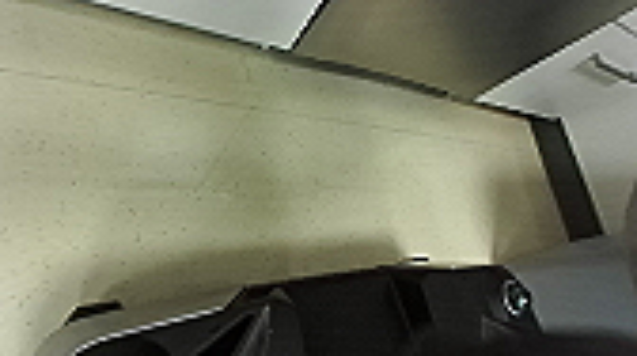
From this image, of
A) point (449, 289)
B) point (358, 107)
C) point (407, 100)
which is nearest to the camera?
point (449, 289)

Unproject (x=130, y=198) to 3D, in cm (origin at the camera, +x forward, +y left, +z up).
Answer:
(60.7, 33.1, -3.7)

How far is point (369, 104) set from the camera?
99.0cm

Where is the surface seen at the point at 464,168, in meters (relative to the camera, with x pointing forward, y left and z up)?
(1.118, -0.472, 0.031)

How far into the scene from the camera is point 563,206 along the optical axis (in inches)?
51.23

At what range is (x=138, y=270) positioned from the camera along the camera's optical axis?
574 mm

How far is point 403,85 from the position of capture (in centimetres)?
110.3

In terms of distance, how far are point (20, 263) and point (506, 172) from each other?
4.354 feet

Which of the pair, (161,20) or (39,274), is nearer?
(39,274)

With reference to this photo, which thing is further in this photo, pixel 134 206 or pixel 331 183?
pixel 331 183

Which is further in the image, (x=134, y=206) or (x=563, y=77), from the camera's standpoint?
(x=563, y=77)

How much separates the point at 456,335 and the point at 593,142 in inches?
43.69

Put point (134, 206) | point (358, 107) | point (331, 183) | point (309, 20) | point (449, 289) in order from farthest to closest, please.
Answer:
point (358, 107), point (331, 183), point (309, 20), point (134, 206), point (449, 289)

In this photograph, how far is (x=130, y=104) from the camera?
2.165 ft

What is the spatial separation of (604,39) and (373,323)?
93.7cm

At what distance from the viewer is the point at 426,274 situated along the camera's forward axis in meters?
0.504

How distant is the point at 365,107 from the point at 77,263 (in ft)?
2.459

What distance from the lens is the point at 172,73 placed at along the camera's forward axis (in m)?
0.719

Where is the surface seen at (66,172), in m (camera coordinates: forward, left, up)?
(0.575, 0.421, 0.010)

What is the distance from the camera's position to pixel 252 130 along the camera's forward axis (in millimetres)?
768

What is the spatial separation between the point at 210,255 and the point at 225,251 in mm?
29

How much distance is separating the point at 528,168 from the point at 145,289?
133.9 cm

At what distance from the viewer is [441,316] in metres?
0.479
